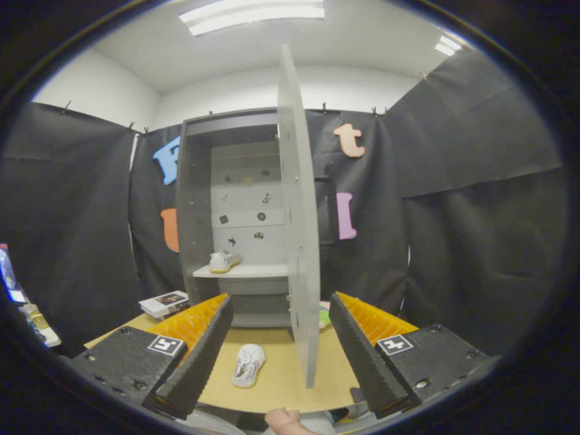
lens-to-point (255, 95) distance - 139.1 cm
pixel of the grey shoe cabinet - (195, 206)
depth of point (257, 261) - 81.0 cm
